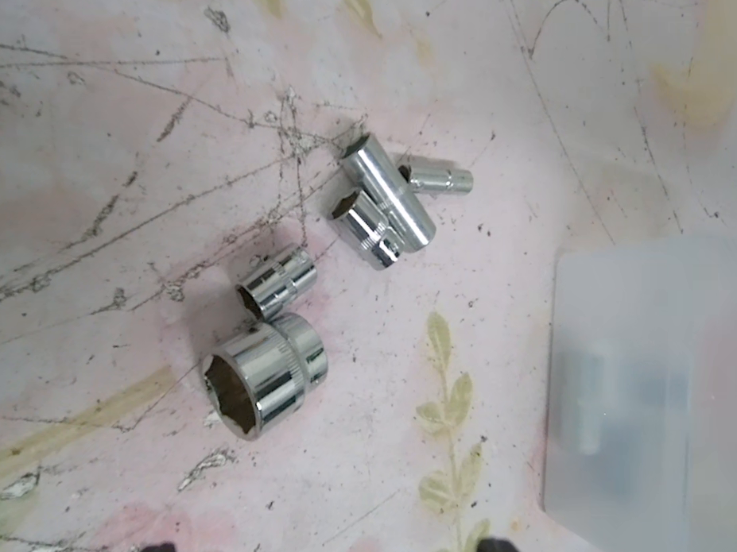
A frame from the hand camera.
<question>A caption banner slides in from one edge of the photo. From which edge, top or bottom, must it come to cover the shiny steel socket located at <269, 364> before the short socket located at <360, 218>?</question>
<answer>Bottom.</answer>
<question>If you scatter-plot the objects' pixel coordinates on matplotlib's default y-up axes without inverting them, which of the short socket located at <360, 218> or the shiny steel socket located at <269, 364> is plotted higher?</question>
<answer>The shiny steel socket.</answer>
